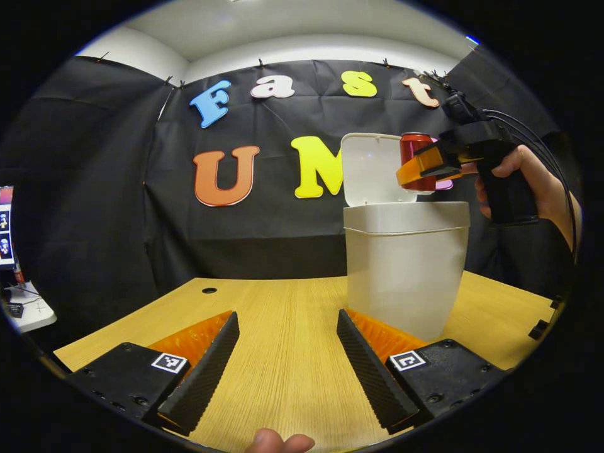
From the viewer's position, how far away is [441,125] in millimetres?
736

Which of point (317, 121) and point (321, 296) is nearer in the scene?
point (321, 296)

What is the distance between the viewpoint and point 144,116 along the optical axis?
0.593 metres

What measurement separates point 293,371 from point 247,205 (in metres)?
0.650

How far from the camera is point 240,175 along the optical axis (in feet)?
2.499

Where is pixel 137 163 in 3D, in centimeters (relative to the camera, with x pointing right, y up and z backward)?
(-71.6, 32.2, -62.2)

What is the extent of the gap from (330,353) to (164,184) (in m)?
0.898

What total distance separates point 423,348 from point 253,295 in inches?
21.81

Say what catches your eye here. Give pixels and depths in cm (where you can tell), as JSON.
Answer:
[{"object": "can", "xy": [415, 145]}, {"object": "lid", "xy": [370, 170], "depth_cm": 41.2}, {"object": "white bin", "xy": [403, 264], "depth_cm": 23.9}]

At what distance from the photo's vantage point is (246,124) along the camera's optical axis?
2.539ft

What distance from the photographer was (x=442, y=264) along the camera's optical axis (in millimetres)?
239

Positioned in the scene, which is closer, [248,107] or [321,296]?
[321,296]

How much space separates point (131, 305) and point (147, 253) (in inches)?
10.81

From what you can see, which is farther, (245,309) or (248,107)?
(248,107)

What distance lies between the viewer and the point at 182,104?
744 millimetres

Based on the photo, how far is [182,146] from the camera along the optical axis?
0.744 m

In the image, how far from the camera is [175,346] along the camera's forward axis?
0.253 feet

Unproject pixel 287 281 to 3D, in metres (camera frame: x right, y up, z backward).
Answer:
(-0.051, -0.221, -0.683)
